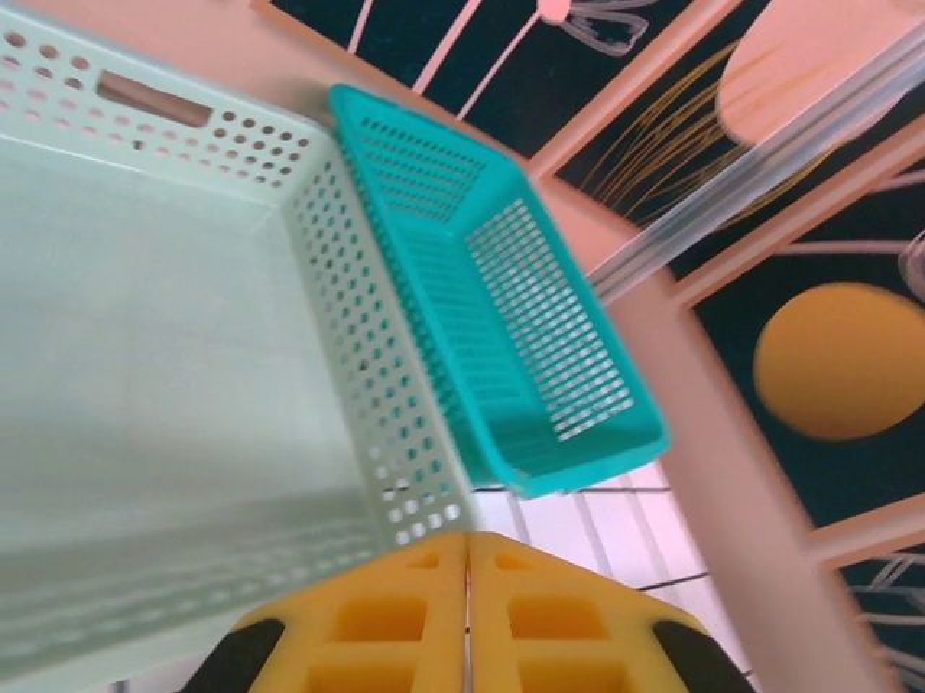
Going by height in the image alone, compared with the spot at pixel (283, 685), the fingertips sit higher.
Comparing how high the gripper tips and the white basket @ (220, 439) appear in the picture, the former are lower.
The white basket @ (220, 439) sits 28.2 cm from the gripper's fingertips.
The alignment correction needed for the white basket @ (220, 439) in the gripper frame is 14.4 cm to the left and 12.5 cm down.
